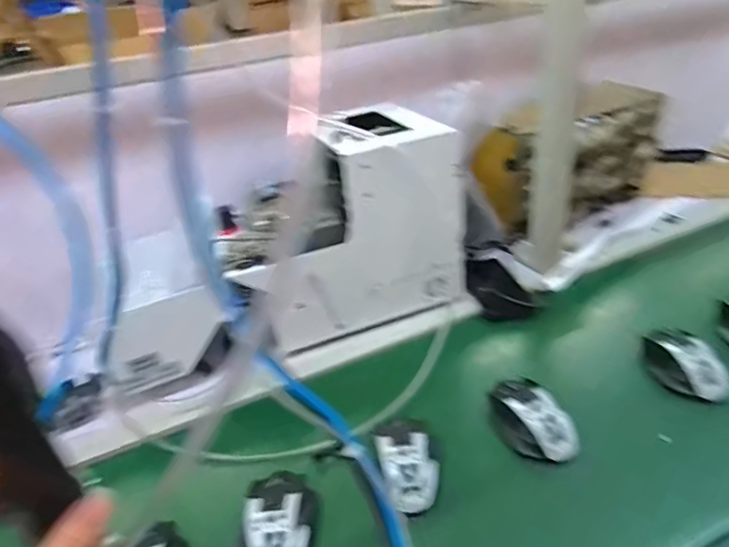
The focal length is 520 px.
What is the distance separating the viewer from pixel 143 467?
2.334ft

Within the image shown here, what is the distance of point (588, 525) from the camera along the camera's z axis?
0.573m

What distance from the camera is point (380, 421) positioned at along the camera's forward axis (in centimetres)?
62.0

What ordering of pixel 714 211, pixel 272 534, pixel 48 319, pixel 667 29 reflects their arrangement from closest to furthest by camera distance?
1. pixel 272 534
2. pixel 48 319
3. pixel 714 211
4. pixel 667 29

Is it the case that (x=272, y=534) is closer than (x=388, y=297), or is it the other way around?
(x=272, y=534)

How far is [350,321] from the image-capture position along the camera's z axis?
2.468ft

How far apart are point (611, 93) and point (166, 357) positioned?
88.8 cm

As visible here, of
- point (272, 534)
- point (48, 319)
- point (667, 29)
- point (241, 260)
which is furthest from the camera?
point (667, 29)

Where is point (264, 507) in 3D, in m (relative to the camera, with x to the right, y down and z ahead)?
(-0.099, 0.233, 0.516)

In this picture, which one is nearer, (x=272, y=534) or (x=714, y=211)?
(x=272, y=534)

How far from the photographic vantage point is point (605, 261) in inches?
36.55

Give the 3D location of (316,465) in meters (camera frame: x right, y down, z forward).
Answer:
(-0.057, 0.226, 0.609)

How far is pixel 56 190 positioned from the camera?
826mm

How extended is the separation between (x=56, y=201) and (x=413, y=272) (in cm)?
58.4

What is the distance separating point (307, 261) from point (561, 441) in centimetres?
38.1

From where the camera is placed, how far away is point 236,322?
2.313 ft

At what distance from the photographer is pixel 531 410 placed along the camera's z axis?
58.6 cm

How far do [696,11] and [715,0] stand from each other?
1.48 inches

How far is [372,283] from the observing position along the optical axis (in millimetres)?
734

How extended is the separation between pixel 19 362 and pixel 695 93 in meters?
1.685

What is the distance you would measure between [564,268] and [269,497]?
1.953 ft

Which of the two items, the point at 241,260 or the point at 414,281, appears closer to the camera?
the point at 241,260

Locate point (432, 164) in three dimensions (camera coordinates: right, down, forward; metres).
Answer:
(0.093, -0.148, 0.705)
